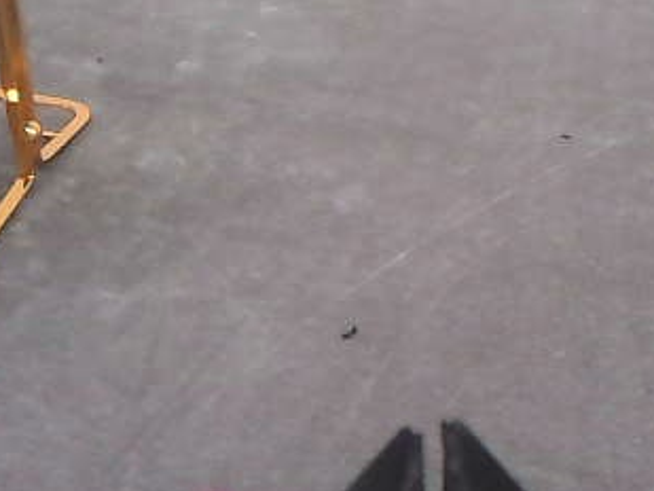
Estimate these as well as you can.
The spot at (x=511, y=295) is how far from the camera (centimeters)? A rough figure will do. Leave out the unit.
34
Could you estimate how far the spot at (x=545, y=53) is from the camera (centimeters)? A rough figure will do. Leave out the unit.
52
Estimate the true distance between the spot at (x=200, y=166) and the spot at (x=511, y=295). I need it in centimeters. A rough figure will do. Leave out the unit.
14
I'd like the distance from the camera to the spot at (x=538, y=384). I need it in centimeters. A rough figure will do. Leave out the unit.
30
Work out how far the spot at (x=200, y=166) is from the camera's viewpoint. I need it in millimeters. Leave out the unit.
397
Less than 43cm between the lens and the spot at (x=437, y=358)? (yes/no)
yes
